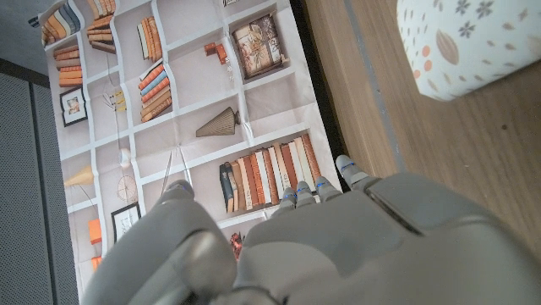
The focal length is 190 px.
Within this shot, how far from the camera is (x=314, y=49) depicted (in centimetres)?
54.6

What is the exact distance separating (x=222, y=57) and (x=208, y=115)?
160mm

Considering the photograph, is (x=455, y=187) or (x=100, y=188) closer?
(x=455, y=187)

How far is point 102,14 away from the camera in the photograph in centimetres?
62.5

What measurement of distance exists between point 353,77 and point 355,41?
0.178 ft

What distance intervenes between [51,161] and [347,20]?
170.2 cm

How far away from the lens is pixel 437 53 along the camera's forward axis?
0.395 ft

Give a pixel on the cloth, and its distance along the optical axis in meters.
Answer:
[469, 41], 0.102 meters

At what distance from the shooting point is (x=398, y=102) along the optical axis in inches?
8.51

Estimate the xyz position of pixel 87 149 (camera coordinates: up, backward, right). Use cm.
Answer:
(3.6, -58.9, -57.9)

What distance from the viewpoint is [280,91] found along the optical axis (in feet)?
1.629

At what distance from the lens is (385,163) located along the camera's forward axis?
0.288 metres

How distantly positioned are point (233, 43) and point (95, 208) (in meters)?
0.609

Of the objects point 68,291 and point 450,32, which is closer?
point 450,32

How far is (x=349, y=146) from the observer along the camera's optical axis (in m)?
0.445

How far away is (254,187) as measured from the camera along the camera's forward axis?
1.590 ft

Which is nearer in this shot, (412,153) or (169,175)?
(412,153)

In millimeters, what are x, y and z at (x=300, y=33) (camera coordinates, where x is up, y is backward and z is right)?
(345, -548, 85)
